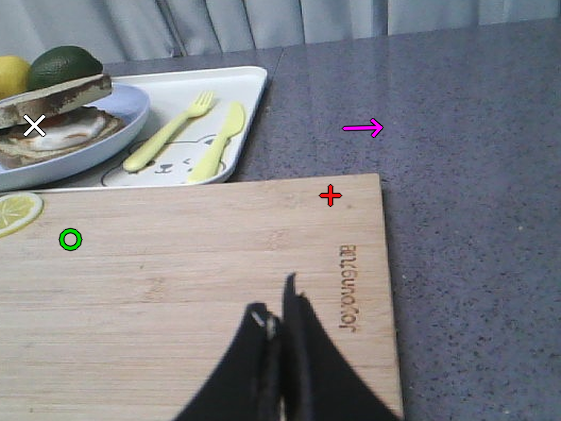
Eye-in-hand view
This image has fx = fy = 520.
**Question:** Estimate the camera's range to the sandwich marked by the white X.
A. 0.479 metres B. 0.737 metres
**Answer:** A.

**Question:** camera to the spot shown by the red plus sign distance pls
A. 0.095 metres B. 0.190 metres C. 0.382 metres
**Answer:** C.

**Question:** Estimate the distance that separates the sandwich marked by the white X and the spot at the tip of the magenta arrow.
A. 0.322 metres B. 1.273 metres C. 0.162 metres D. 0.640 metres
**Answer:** A.

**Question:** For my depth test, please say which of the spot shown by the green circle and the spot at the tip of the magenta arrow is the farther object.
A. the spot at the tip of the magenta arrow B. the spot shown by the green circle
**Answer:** A.

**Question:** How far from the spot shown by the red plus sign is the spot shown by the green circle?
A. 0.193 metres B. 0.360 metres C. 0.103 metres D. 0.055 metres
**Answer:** A.

